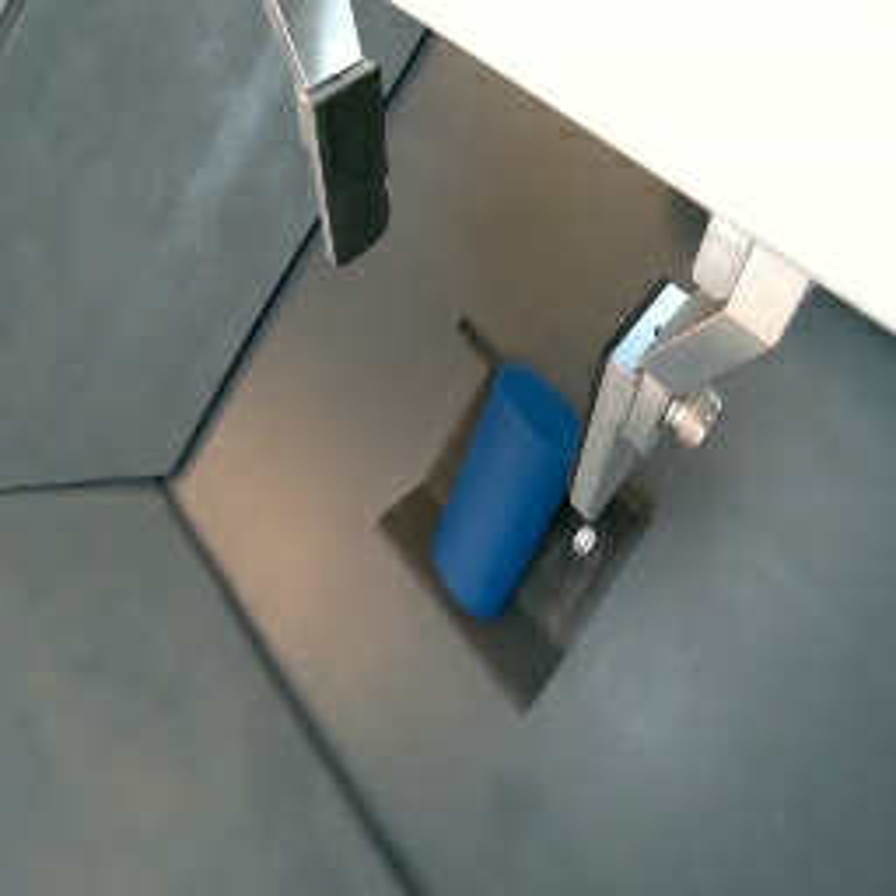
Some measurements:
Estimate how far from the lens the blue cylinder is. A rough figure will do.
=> Roughly 0.27 m from the viewpoint.
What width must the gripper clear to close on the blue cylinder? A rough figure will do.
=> Somewhere near 0.05 m.
